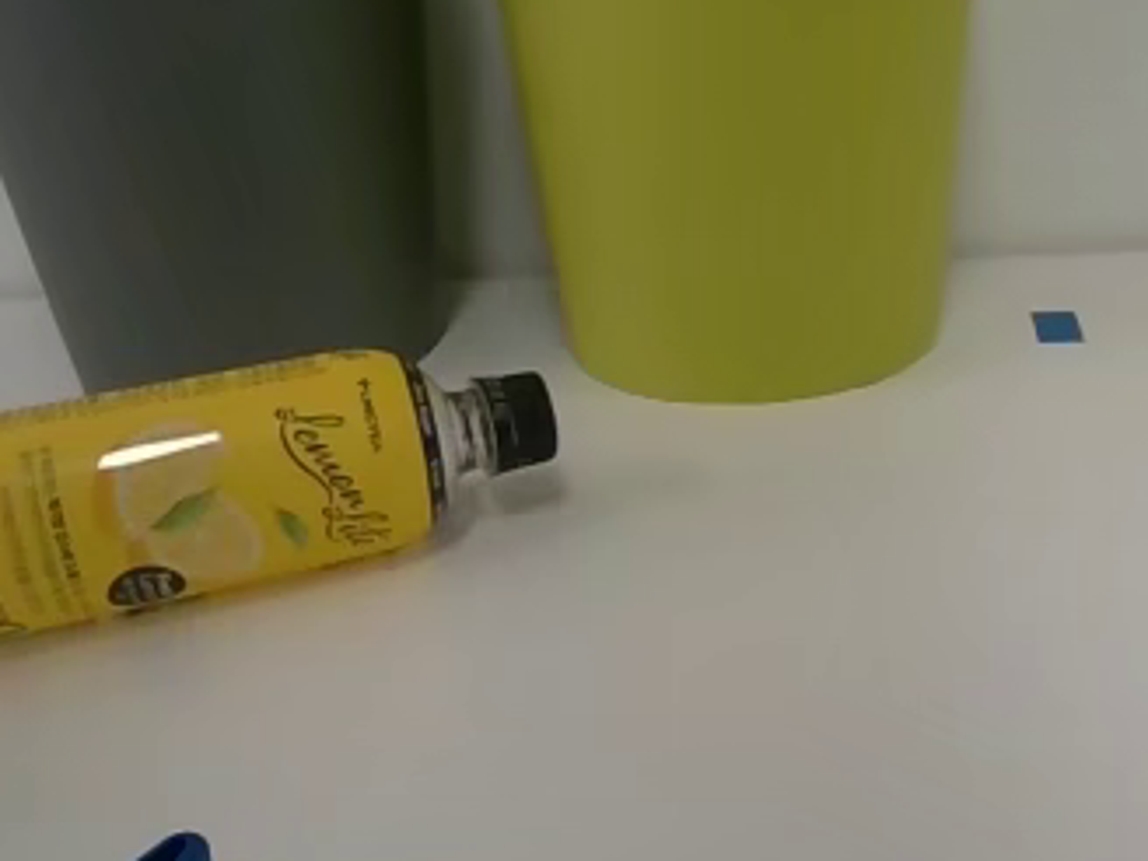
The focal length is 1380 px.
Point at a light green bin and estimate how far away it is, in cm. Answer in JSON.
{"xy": [740, 78], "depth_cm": 46.4}
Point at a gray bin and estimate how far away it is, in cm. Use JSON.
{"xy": [183, 78], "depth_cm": 48.0}
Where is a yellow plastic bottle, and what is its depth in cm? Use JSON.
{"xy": [183, 495], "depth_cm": 38.2}
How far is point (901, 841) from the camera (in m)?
0.301
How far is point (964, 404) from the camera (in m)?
0.518
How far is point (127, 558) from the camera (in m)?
0.383
